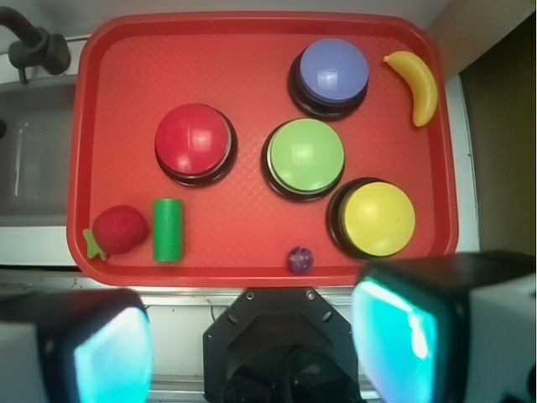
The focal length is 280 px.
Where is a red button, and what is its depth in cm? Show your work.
Location: (193, 140)
Opposite edges: (155, 140), (230, 140)
Span in the image = 230 - 155 = 75 px
Real span ~ 7.2 cm
Distance = focal length * real span / span in the image = 280 * 7.2 / 75 = 26.9 cm
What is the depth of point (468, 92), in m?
0.30
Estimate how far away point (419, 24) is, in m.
0.30
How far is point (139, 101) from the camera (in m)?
0.30
